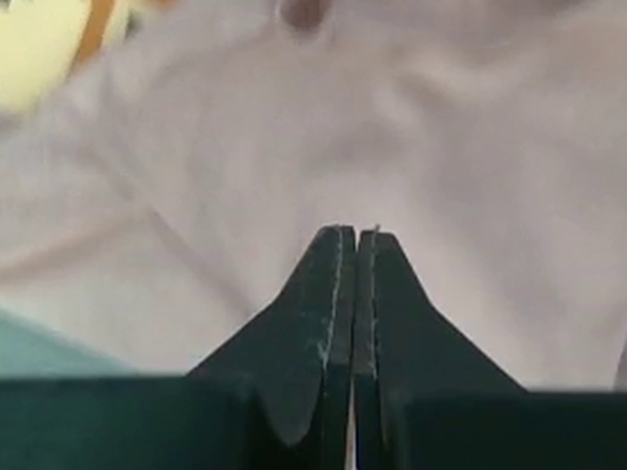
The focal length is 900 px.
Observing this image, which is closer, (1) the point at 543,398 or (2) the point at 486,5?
(1) the point at 543,398

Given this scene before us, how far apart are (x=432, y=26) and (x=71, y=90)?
0.401 ft

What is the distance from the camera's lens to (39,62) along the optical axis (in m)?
0.31

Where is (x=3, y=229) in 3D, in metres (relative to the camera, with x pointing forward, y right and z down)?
(0.318, -0.107, -0.003)

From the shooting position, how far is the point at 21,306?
0.32 meters

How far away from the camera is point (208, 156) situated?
11.98 inches

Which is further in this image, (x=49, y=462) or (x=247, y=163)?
(x=247, y=163)

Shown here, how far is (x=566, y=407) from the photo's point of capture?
1.37 inches

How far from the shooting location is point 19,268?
12.62 inches

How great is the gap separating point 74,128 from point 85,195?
0.02m

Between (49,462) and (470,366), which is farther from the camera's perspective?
(470,366)

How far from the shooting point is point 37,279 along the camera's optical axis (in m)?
0.32

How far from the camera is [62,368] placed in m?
0.33

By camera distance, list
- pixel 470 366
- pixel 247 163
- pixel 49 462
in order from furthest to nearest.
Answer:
pixel 247 163 > pixel 470 366 > pixel 49 462

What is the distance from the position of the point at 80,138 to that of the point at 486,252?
142 mm

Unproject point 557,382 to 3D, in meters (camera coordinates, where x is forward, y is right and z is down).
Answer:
(0.295, 0.080, 0.048)

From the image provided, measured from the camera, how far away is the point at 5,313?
327mm

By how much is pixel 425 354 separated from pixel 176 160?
22.5 cm

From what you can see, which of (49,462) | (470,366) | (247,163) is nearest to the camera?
(49,462)

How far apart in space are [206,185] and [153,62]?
4.5 cm

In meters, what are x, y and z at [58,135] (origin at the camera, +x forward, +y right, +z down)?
(0.309, -0.087, -0.034)

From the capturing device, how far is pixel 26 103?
314mm

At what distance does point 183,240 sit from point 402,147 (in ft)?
0.27
